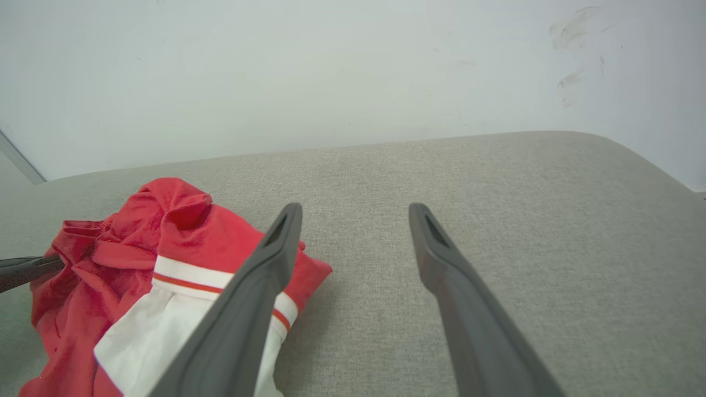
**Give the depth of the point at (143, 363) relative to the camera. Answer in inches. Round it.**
That's 5 in.

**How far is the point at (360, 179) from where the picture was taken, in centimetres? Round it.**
It's about 33 cm away.

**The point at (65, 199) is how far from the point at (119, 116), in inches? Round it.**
I get 12 in.

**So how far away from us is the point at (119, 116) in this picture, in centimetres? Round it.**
The point at (119, 116) sits about 61 cm away.

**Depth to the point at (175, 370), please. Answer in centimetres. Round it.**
The camera is 5 cm from the point at (175, 370).

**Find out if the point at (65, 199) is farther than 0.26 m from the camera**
Yes.

